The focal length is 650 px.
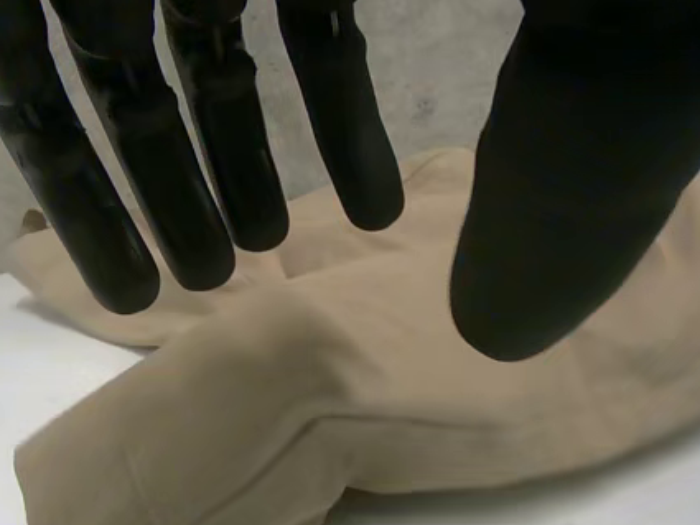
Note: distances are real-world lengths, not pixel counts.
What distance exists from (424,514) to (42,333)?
1.140ft

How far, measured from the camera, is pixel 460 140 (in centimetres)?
84.3

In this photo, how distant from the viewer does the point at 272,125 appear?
746 mm

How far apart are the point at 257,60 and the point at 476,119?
29.0 cm

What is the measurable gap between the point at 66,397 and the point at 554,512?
261 mm

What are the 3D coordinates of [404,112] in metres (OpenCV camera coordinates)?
(0.064, -0.179, 0.804)

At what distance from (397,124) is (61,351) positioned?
0.52 metres

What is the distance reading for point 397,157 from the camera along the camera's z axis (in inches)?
32.14

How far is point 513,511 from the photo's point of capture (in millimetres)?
214

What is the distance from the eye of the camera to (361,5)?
75.4 cm

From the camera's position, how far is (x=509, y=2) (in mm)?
827

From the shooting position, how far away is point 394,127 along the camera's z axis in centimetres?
80.4

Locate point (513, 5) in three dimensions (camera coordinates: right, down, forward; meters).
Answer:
(0.197, -0.312, 0.829)

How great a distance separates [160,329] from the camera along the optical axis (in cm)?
40.6

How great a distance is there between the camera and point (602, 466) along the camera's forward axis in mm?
231

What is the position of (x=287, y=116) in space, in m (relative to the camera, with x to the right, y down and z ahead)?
(-0.073, -0.166, 0.751)

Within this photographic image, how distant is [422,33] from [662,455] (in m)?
0.65

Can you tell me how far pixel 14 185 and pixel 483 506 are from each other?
0.61m
